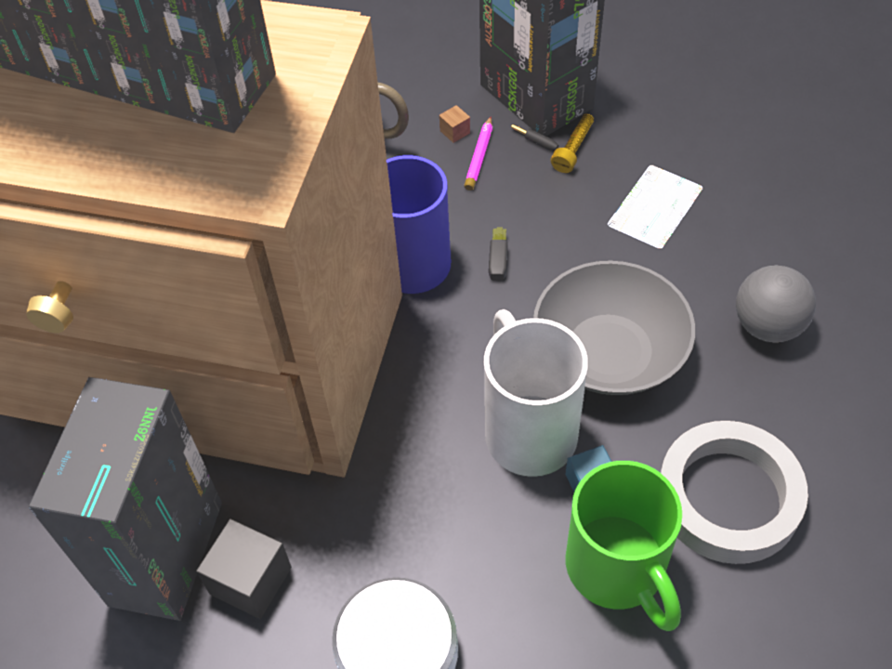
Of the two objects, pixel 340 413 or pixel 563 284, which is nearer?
pixel 340 413

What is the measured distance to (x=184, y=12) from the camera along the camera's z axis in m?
0.57

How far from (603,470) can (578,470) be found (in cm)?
6.3

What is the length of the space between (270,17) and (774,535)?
19.64 inches

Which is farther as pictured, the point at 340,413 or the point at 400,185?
the point at 400,185

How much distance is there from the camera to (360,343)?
82.1 centimetres

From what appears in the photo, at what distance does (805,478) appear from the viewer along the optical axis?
0.81m

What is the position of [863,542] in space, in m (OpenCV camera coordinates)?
(0.307, 0.153, 0.800)

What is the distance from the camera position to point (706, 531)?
2.570ft

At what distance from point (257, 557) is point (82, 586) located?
0.474 feet

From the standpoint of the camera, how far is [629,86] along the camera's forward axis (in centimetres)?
108.1

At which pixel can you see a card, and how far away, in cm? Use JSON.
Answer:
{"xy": [655, 206], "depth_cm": 99.0}

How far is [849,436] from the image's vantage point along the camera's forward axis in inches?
33.47

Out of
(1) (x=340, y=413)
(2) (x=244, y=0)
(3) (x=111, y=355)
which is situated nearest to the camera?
(2) (x=244, y=0)

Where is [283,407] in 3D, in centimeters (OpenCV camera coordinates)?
(-11.1, 5.0, 74.8)

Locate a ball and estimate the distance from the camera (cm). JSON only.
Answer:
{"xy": [776, 303], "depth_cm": 85.6}

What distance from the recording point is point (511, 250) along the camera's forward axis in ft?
3.17

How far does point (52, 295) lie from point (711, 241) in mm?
564

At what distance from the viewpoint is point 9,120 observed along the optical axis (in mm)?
657
